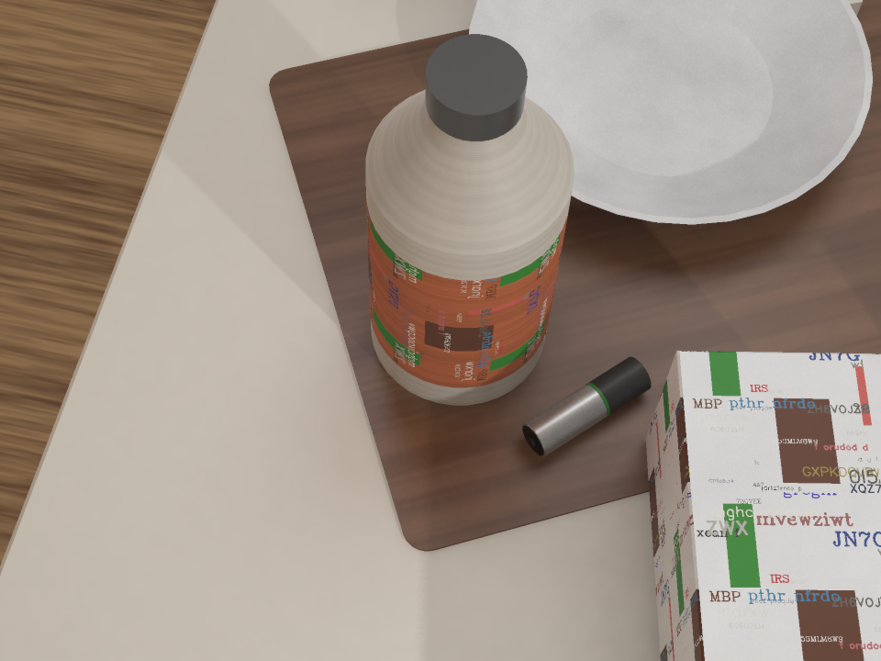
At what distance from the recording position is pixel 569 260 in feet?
1.927

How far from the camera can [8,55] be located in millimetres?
1435

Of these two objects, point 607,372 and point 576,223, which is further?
point 576,223

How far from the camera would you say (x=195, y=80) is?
2.057 feet

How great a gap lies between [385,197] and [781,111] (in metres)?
0.226

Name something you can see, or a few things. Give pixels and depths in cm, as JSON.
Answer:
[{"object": "bottle", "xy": [465, 226], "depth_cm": 45.6}, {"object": "plate", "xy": [693, 97], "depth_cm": 62.2}]

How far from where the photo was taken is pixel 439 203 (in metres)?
0.455

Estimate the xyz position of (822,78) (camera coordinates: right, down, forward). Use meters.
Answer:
(0.159, -0.105, 0.616)

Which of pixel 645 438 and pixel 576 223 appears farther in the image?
pixel 576 223

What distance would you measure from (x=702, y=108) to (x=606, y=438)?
157 mm

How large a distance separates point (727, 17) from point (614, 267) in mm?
136

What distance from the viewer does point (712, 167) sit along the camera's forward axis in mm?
605

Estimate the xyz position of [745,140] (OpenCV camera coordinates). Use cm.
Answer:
(12.6, -7.8, 61.2)

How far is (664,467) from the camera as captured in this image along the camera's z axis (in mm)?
508

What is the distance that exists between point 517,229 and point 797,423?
11.1 cm

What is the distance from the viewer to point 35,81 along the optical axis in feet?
4.661

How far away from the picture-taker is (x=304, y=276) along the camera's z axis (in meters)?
0.582

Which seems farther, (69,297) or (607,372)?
(69,297)
